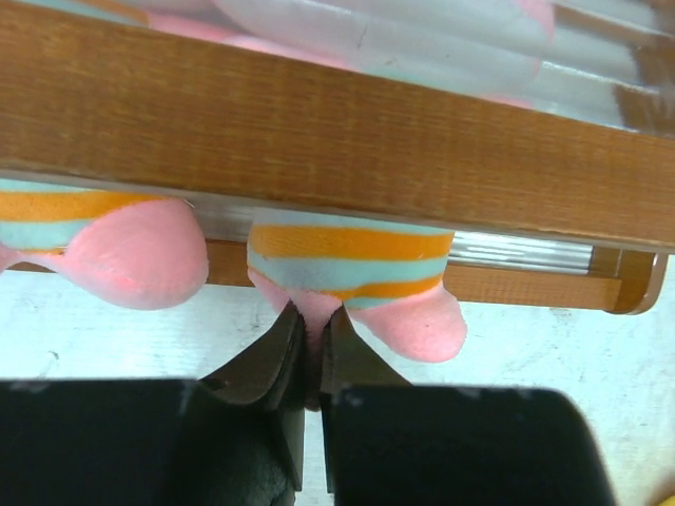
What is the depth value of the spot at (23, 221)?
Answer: 0.105 m.
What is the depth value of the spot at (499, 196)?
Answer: 0.064 m.
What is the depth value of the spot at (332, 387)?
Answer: 0.072 m.
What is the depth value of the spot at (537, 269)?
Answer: 0.250 m.
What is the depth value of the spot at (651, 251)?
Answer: 0.079 m.
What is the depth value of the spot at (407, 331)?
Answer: 0.146 m.
